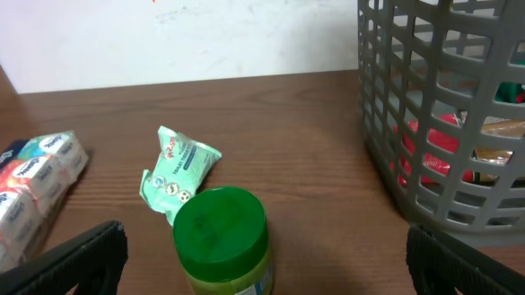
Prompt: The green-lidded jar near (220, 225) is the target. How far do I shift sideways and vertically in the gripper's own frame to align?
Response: The sideways and vertical offset from the gripper's axis to the green-lidded jar near (220, 225) is 3.0 centimetres left and 7.4 centimetres down.

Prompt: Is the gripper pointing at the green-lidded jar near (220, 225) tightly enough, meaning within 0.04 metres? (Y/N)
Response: N

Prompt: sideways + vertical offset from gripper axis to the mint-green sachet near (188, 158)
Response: It's 8.8 centimetres left and 10.0 centimetres down in the gripper's frame.

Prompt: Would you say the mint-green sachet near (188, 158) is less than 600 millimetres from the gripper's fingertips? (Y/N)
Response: Y

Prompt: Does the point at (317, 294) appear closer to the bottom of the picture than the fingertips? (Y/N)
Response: Y.

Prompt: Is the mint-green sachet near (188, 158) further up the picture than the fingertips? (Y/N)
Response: Y.

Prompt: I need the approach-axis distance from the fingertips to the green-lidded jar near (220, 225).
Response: Estimated 8.4 centimetres.

